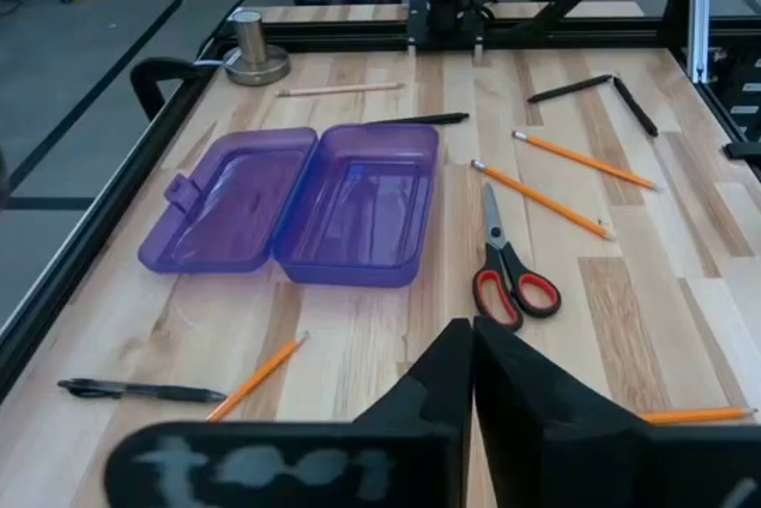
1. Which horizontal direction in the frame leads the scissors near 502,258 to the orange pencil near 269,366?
left
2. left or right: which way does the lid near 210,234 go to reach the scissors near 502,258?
right
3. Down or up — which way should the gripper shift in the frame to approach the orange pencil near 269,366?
down
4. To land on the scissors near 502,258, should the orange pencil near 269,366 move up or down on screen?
up
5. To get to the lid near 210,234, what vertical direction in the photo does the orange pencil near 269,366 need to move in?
up
